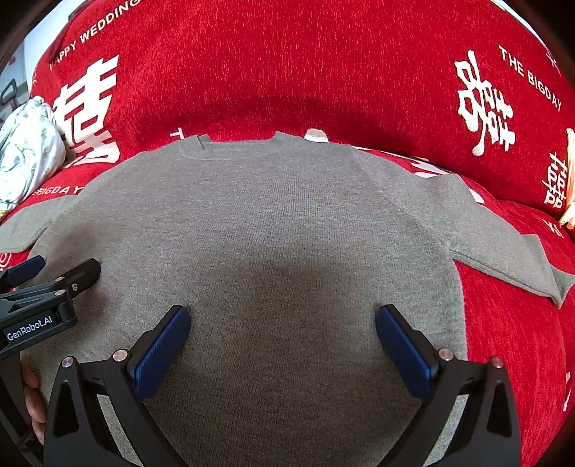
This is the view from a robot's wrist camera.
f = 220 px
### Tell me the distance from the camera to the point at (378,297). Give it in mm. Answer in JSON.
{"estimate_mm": 113}

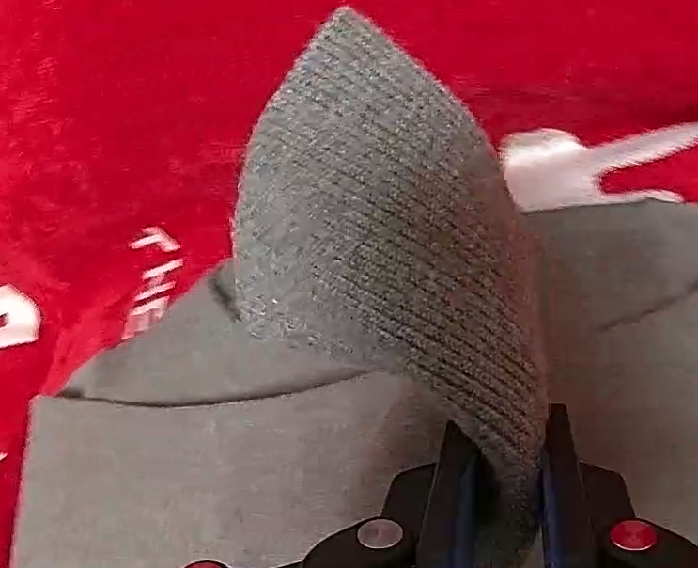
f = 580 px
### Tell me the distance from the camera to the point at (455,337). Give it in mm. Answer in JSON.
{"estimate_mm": 93}

